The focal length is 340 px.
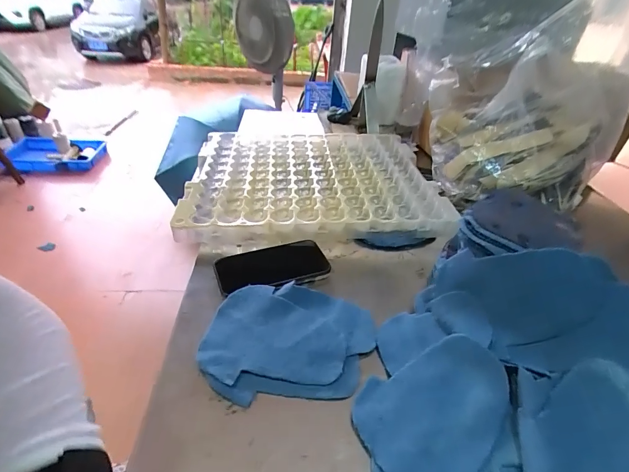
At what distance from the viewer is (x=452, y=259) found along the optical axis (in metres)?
0.41

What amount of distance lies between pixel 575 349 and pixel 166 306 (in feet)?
4.73

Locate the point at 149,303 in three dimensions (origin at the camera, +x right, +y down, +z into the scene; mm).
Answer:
(-720, 293, 1481)

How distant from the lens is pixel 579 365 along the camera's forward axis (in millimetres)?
332

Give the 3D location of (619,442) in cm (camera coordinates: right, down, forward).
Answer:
(25.9, 17.5, 28.8)

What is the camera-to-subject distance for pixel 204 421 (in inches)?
11.94

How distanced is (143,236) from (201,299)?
62.10 inches

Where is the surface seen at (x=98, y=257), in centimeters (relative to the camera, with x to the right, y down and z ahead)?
(-113.0, 11.5, 177.8)

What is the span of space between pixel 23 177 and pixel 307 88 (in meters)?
1.94

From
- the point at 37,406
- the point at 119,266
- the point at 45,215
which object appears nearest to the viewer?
the point at 37,406

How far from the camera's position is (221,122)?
6.069 feet

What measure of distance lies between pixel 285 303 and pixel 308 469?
0.17 m

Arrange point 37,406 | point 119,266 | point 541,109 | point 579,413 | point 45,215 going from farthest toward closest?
point 45,215 > point 119,266 > point 541,109 > point 579,413 > point 37,406

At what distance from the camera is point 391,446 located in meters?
0.29

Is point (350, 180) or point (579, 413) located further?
point (350, 180)

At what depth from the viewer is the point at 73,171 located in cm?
231.8

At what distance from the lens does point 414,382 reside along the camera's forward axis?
33.1cm

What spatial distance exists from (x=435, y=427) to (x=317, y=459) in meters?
0.11

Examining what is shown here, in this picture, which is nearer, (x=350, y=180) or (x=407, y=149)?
(x=350, y=180)

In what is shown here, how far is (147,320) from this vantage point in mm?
1434

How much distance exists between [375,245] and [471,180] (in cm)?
21.7

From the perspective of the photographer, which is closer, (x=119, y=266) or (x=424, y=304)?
(x=424, y=304)

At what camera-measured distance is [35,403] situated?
0.22 meters
